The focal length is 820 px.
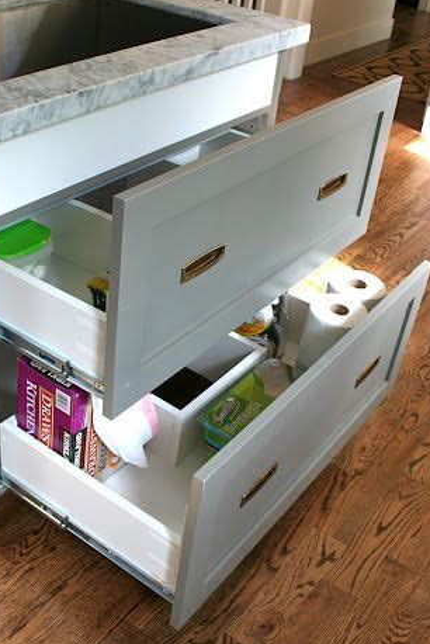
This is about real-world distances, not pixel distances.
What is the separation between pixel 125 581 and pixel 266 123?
3.25 feet

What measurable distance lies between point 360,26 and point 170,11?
344cm

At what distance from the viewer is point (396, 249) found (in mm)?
2706

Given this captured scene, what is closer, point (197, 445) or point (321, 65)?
point (197, 445)

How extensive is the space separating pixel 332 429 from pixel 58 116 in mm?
817

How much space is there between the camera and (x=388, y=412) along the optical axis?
6.38ft

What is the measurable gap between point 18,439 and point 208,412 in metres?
0.33

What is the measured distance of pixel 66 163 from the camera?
4.26 ft

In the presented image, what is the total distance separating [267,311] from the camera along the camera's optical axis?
1725 mm

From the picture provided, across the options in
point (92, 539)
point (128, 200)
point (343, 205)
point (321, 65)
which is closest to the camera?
point (128, 200)

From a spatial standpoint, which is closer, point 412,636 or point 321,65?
point 412,636

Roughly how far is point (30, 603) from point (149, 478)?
11.4 inches

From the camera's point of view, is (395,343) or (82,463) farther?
(395,343)

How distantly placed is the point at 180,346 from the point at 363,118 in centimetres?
55

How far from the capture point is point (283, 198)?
4.43ft

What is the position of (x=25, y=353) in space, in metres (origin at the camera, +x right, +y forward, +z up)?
(-0.30, 1.30, -0.05)

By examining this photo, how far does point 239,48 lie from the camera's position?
151cm

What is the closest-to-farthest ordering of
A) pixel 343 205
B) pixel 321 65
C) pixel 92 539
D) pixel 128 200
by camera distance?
pixel 128 200, pixel 92 539, pixel 343 205, pixel 321 65

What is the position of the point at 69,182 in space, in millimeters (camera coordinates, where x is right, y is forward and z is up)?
(-234, 1321, 225)

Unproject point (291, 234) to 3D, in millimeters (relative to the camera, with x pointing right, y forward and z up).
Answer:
(133, 1440, 153)

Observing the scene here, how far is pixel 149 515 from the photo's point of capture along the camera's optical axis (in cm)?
135

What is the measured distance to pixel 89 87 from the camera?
1.22 m

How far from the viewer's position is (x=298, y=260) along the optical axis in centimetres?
150
